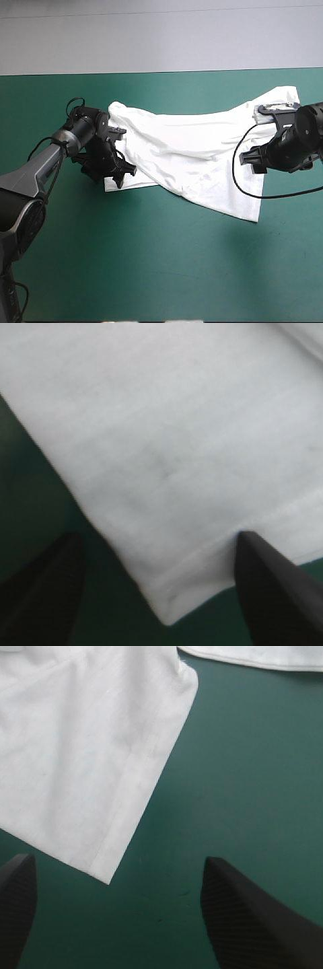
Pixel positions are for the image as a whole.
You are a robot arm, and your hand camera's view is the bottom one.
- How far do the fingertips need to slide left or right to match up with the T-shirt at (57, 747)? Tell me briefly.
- About 5.0 cm left.
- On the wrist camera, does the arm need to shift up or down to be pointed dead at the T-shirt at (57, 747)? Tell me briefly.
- Move up in the image.
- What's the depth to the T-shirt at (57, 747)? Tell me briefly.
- 27.1 cm from the camera.
